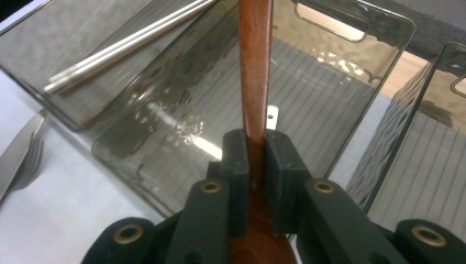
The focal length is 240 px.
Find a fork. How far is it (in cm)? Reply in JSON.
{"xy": [30, 167], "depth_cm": 25.0}
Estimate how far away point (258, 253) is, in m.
0.083
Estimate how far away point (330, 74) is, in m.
0.284
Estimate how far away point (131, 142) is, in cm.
22.1
